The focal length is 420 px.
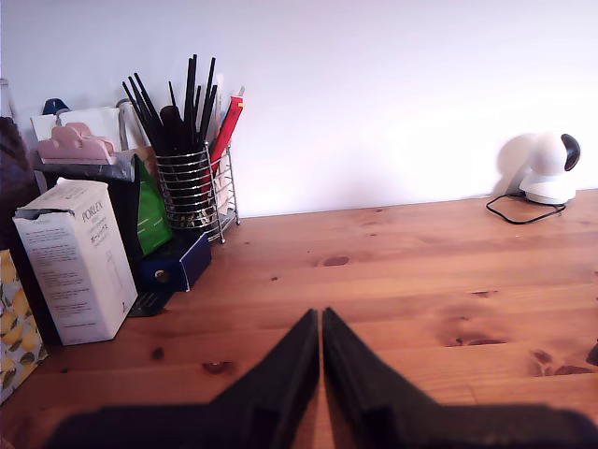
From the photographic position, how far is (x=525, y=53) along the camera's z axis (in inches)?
27.09

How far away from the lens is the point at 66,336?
0.457m

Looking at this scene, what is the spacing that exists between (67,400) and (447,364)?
13.80 inches

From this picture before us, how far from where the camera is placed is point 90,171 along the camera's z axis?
20.08 inches

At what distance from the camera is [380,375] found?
0.291 ft

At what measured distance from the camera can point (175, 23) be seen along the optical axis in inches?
26.03

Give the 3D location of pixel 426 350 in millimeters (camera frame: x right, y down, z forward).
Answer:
(110, 110, 397)

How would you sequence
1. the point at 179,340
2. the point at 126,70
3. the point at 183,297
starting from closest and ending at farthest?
the point at 179,340 → the point at 183,297 → the point at 126,70

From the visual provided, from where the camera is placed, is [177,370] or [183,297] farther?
[183,297]

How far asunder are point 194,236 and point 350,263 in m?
0.229

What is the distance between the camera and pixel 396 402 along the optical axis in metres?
0.078

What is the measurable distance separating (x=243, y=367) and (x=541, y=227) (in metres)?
0.480

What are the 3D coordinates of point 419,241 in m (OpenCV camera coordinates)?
(0.165, 0.013, 0.636)

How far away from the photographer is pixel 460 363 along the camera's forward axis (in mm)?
374

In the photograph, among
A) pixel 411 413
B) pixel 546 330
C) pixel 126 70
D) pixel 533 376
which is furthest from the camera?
pixel 126 70

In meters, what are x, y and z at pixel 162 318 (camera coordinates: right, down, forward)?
(-0.181, 0.105, 0.522)

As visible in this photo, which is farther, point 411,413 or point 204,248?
point 204,248

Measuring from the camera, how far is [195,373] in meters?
0.412

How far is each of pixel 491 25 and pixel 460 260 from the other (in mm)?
391

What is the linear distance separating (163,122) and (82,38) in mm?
213

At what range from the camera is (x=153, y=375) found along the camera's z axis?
0.418 meters

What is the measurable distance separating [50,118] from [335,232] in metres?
0.490
